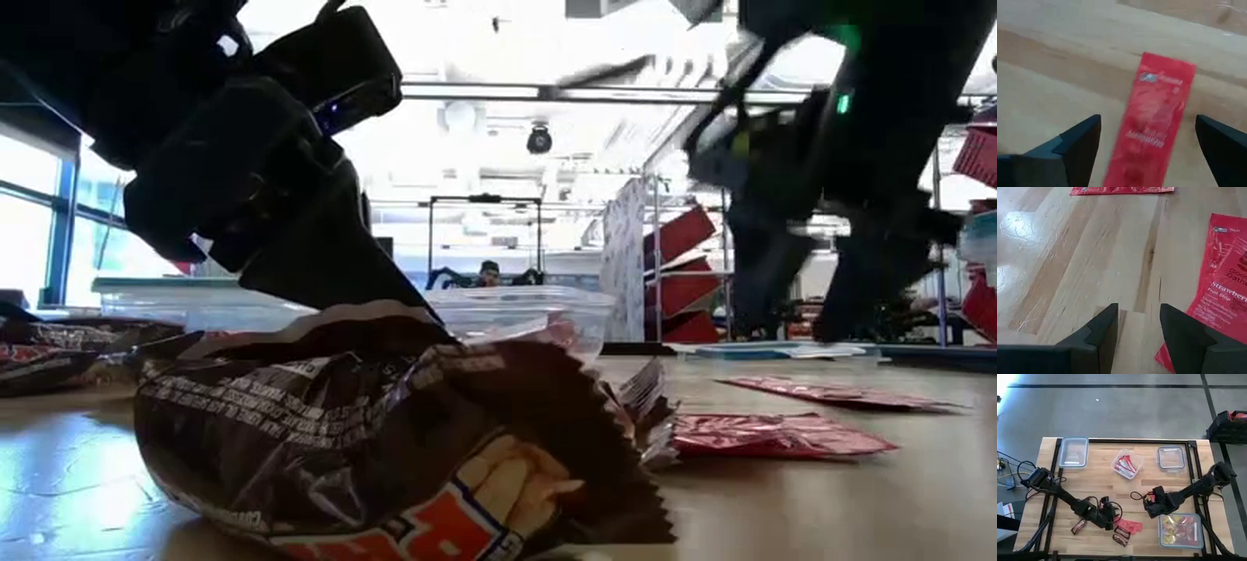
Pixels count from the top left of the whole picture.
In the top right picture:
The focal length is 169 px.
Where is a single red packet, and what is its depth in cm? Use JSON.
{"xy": [1151, 122], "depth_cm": 14.2}
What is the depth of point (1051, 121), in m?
0.15
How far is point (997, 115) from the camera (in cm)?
16.2
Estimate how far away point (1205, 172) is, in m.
0.13
